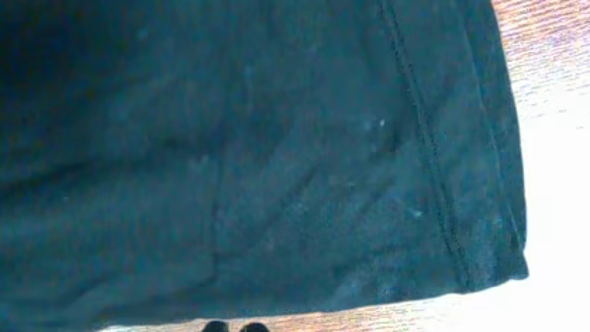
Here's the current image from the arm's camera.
> Give the 3D distance separating the point at (x=152, y=62) and the point at (x=269, y=294).
1: 321 mm
2: 188 mm
3: 110 mm
3
> At what distance from the camera does the point at (x=565, y=138) appear?
1: 182 mm
2: 110 mm
1
> Determine the distance from the point at (x=190, y=239) to the point at (x=423, y=173).
1: 99 mm
2: 172 mm
1
> How far is the point at (x=565, y=138) located from the point at (x=210, y=85)?
1: 70 mm
2: 134 mm
3: 256 mm
2
> How far back from the lens is the point at (x=210, y=85)?
1: 182 mm
2: 90 mm
3: 367 mm
4: 742 mm
1
> Let me know the depth of the point at (x=224, y=17).
1: 176 mm
2: 89 mm
1
> how far away is the point at (x=423, y=173) from the camera in this shot
1: 186 mm
2: 347 mm
3: 100 mm
4: 54 mm
1
